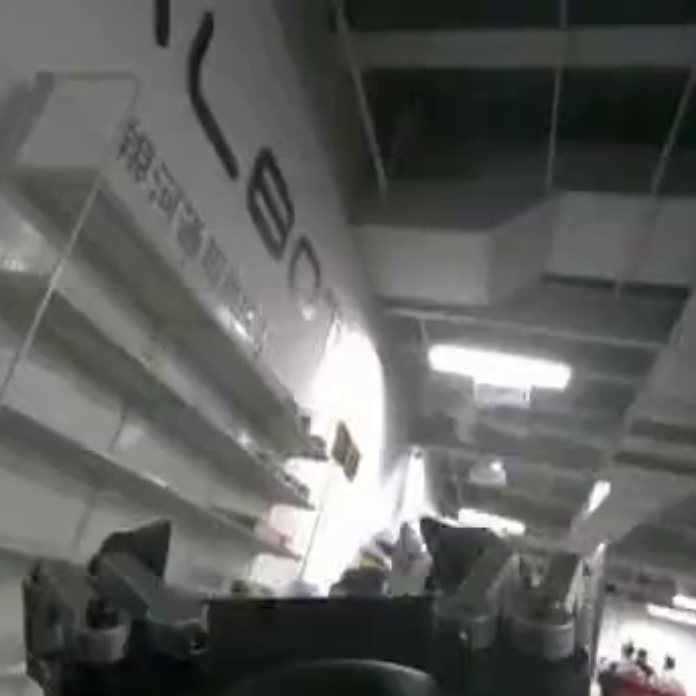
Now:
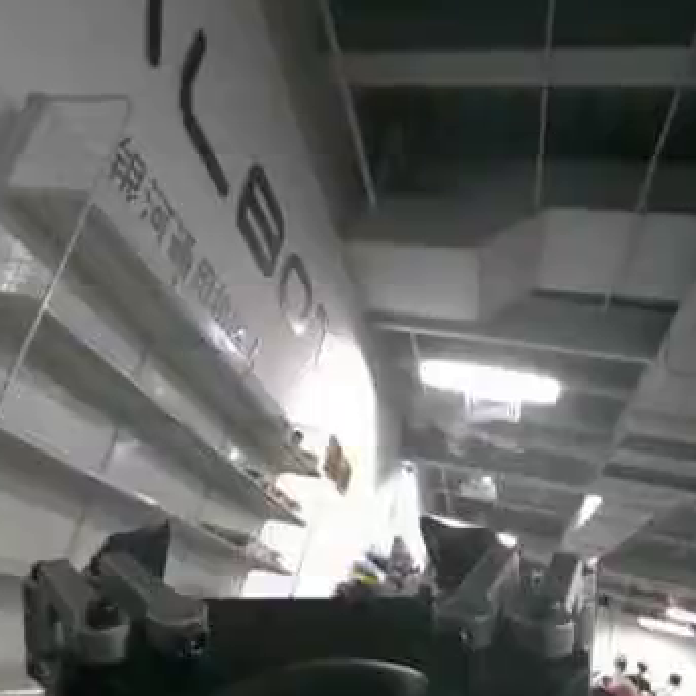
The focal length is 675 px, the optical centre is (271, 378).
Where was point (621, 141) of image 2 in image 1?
[636, 123]
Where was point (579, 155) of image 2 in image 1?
[592, 137]
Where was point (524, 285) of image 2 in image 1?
[535, 269]
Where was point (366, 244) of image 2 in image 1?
[376, 228]
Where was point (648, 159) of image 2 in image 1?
[662, 144]
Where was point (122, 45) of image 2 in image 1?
[131, 24]
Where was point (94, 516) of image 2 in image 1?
[104, 498]
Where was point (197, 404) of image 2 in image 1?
[206, 387]
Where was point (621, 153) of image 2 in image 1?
[635, 138]
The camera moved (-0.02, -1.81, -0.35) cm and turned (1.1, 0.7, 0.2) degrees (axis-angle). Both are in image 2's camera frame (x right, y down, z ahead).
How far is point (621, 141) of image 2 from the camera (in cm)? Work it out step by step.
In image 1: (636, 123)
Lens distortion: small
Without the rotation = (636, 123) rotated by (-1.1, -0.7, -0.2) degrees = (622, 138)
Disparity in y = 138 - 141 = -3 px, too small to triangulate
Depth ≈ 445.9 cm
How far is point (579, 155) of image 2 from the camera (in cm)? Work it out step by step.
In image 1: (592, 137)
Lens distortion: small
Without the rotation = (592, 137) rotated by (-1.1, -0.7, -0.2) degrees = (579, 152)
Disparity in y = 152 - 155 = -3 px, too small to triangulate
Depth ≈ 471.9 cm
